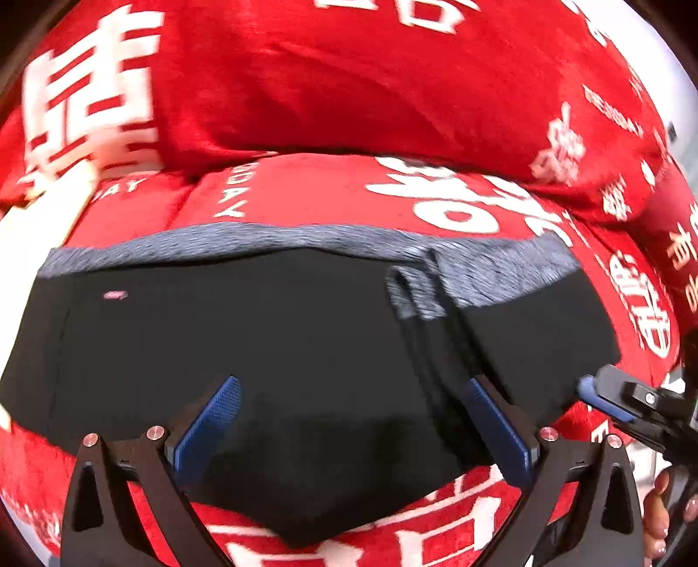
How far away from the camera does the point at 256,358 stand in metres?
0.151

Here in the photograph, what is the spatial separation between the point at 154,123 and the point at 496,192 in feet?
1.746

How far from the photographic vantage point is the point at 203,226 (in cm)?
17.4

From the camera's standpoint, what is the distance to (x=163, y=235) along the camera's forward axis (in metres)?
0.162

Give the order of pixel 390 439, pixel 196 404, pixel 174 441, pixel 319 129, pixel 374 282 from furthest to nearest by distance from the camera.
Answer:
pixel 319 129
pixel 374 282
pixel 390 439
pixel 196 404
pixel 174 441

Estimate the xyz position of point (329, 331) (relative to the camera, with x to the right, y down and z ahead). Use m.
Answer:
(-0.014, 0.021, 0.164)

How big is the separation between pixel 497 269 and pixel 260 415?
0.195 metres

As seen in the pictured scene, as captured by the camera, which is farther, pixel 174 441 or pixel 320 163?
pixel 320 163

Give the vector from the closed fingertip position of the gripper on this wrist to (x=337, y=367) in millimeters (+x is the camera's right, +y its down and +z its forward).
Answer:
(-8, 7, 25)

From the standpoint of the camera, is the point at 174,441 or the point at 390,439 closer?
the point at 174,441

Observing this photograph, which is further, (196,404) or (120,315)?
(120,315)

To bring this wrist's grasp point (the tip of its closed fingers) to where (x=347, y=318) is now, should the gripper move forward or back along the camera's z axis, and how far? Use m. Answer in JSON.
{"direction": "forward", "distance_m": 0.040}

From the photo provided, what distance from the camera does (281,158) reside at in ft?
1.062

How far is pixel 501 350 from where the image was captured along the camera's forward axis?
0.475ft

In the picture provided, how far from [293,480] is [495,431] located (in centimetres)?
10.8

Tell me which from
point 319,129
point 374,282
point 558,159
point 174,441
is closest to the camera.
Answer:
point 174,441

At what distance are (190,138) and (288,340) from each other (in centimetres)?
32.6

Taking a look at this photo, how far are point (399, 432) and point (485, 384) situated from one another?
69 millimetres

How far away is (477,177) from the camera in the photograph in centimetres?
39.1

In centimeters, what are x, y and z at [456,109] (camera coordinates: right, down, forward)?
(15.0, -26.9, 29.5)

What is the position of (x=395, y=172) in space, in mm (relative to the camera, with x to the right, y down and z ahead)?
(62, -173, 342)

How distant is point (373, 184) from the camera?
313 millimetres

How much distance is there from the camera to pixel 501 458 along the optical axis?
69 mm

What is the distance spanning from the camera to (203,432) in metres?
0.075

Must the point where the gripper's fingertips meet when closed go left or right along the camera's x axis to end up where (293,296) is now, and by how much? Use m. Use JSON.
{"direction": "left", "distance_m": 0.036}

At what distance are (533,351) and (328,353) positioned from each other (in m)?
0.133

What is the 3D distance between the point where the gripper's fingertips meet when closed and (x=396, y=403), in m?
0.044
